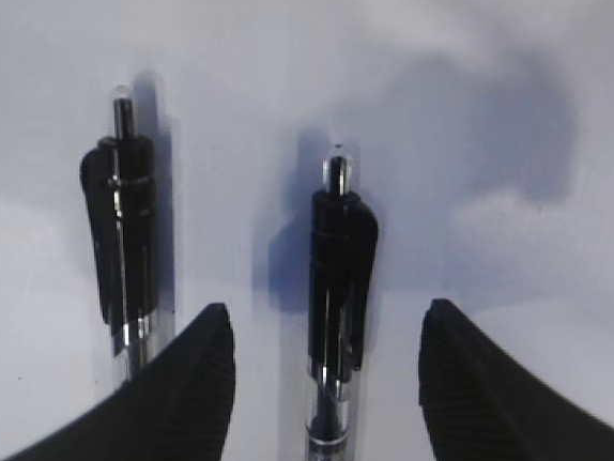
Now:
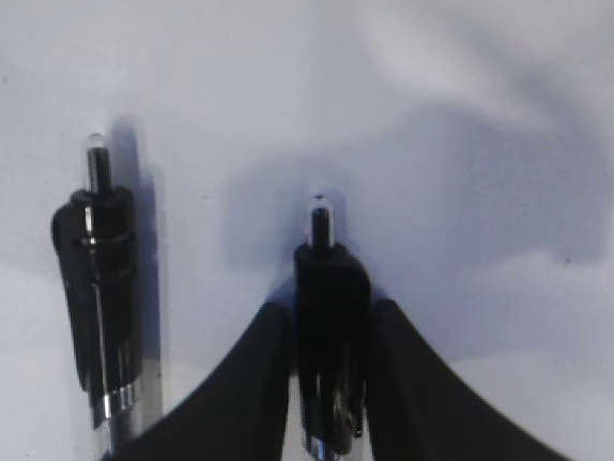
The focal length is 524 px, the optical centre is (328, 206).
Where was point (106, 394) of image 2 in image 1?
[126, 323]
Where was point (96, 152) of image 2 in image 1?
[121, 102]
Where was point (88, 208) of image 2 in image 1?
[114, 151]
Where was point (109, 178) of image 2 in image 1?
[132, 126]
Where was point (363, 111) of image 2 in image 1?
[359, 68]
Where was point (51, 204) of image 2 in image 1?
[79, 151]
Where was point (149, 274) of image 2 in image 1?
[165, 217]
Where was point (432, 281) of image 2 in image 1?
[421, 227]
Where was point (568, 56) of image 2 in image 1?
[544, 18]
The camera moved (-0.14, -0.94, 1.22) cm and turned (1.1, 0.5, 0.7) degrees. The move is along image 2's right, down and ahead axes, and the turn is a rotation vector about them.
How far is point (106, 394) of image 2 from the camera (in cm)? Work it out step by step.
Match in image 1: (126, 323)
Lens distortion: small
With the camera's turn undone = (126, 323) rotated by (-1.1, -0.5, -0.7) degrees = (121, 337)
Disparity in y = 337 − 394 = -57 px
Pixels from centre = 337 − 206 = 131 px
Depth = (focal length × move down − pixels from centre × move ahead) / disparity = (524 × (-0.94) − 131 × 1.22) / (-57) = (-492.56 − 159.82) / (-57) = -652.38 / (-57) = 11.4 cm
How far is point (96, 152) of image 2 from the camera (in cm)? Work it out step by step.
Match in image 1: (121, 102)
Lens distortion: small
With the camera's turn undone = (121, 102) rotated by (-1.1, -0.5, -0.7) degrees = (115, 115)
Disparity in y = 115 − 152 = -37 px
Pixels from centre = 115 − 206 = -91 px
Depth = (focal length × move down − pixels from centre × move ahead) / disparity = (524 × (-0.94) − (-91) × 1.22) / (-37) = (-492.56 − (-111.02)) / (-37) = -381.54 / (-37) = 10.3 cm
